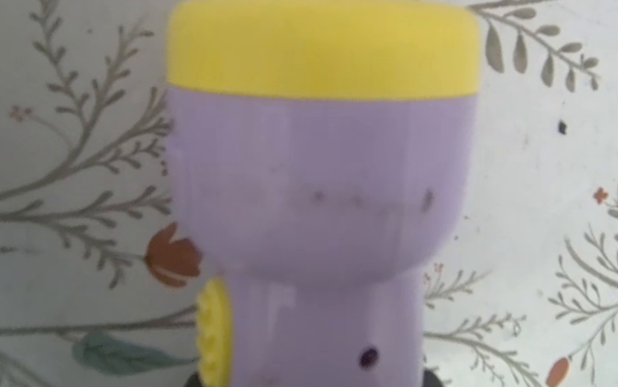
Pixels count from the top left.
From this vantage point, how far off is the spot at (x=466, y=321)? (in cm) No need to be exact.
12 centimeters
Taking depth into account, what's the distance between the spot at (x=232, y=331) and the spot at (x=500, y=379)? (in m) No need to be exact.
0.08 meters
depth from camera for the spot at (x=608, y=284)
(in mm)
126 millimeters
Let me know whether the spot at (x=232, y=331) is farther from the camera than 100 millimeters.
no
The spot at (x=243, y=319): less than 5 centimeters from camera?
no
